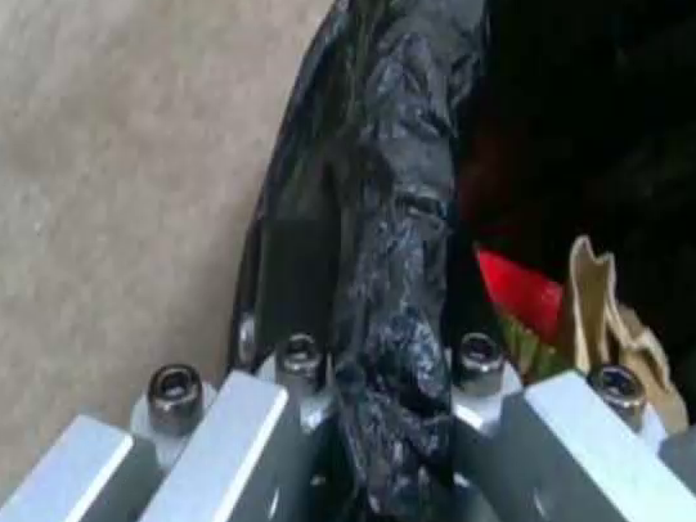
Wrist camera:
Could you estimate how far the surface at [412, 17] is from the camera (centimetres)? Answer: 11.3
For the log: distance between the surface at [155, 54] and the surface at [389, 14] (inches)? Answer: 12.7
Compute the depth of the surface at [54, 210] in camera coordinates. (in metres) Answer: 0.351
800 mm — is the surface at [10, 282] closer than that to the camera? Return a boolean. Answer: true
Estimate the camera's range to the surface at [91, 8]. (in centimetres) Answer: 38.9
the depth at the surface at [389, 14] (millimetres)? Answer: 112
